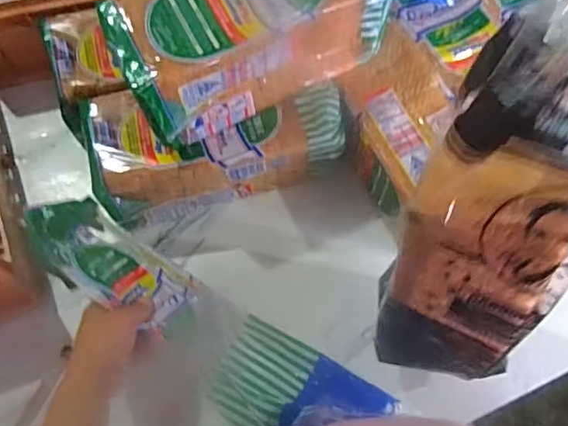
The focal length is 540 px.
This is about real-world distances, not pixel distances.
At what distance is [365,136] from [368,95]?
0.049 meters

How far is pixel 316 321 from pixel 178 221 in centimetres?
20.8

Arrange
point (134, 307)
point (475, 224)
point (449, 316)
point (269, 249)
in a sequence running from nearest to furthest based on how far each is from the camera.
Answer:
point (475, 224), point (449, 316), point (134, 307), point (269, 249)

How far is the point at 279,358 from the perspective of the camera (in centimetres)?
54.6

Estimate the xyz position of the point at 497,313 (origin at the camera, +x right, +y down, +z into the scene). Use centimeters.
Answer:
(15.9, 7.5, 39.5)

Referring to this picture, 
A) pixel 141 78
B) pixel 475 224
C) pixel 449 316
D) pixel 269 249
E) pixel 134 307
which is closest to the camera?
pixel 475 224

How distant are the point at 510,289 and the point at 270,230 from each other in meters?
0.344

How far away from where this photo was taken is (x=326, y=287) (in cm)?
62.1

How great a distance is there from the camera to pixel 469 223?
347 mm

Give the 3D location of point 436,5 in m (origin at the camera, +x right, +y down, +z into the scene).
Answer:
(0.184, -0.247, 0.665)

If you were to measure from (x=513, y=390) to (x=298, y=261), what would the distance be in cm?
27.7

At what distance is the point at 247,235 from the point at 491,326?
1.092 ft

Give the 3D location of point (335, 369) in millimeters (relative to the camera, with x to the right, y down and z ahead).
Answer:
(52, 158, 536)

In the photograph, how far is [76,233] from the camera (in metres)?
0.589

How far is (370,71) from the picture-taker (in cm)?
62.5

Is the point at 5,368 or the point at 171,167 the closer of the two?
the point at 171,167

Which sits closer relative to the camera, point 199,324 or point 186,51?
point 186,51

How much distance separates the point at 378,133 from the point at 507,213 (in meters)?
0.276

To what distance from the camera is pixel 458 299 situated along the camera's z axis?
40.8cm

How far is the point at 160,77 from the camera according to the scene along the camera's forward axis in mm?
503

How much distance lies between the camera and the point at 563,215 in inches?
12.67

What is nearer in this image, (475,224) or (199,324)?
(475,224)

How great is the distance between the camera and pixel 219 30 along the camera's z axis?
0.522 m
